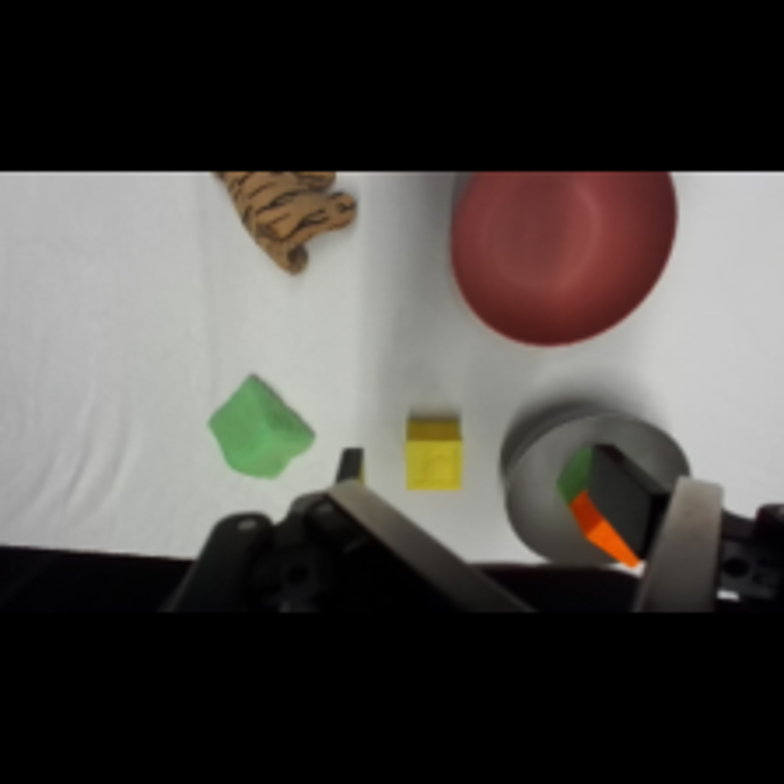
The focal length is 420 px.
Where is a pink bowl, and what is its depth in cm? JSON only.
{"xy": [540, 257], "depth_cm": 39.4}
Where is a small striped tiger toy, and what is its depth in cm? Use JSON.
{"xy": [281, 211], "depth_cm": 33.0}
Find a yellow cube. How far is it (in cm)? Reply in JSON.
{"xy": [435, 449], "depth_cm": 42.1}
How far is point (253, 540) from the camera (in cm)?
9.6
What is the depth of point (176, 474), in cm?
50.5
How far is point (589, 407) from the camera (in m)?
0.44
